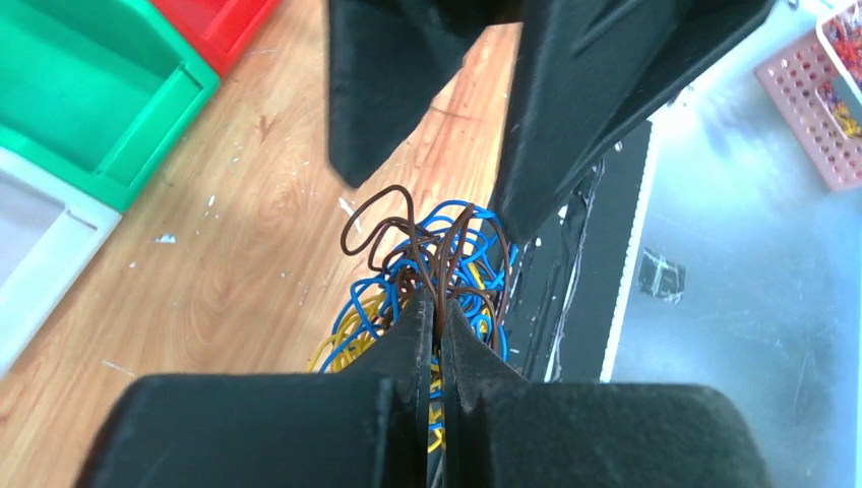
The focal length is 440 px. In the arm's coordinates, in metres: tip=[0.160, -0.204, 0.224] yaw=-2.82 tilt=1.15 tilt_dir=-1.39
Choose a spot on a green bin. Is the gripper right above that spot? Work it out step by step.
Green bin: pixel (109, 85)
Where the gripper would land: (362, 336)
Offset right in the image ≈ -0.204 m
Offset up in the image ≈ 0.179 m
Image right, in the arm's axes = (cos(yaw), sin(yaw)) = (cos(-2.82), sin(-2.82)) = (-0.949, -0.316)
Image up, in the arm's axes = (-sin(yaw), cos(yaw)) = (0.316, -0.949)
Move = offset right × image right + offset up × image up = -0.204 × (-0.949, -0.316) + 0.179 × (0.316, -0.949) = (0.250, -0.105) m
New position = tip + move = (0.160, -0.204) + (0.250, -0.105) = (0.410, -0.309) m
Distance to move = √(0.250² + (-0.105)²) = 0.271 m
Lined up (within 0.02 m)? 0.271 ≥ 0.02, so no
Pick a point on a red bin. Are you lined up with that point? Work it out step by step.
Red bin: pixel (220, 24)
Where the gripper would land: (362, 336)
Offset right in the image ≈ -0.124 m
Offset up in the image ≈ 0.218 m
Image right, in the arm's axes = (cos(yaw), sin(yaw)) = (cos(-2.82), sin(-2.82)) = (-0.949, -0.316)
Image up, in the arm's axes = (-sin(yaw), cos(yaw)) = (0.316, -0.949)
Move = offset right × image right + offset up × image up = -0.124 × (-0.949, -0.316) + 0.218 × (0.316, -0.949) = (0.187, -0.168) m
New position = tip + move = (0.160, -0.204) + (0.187, -0.168) = (0.347, -0.372) m
Distance to move = √(0.187² + (-0.168)²) = 0.251 m
Lined up (within 0.02 m)? 0.251 ≥ 0.02, so no
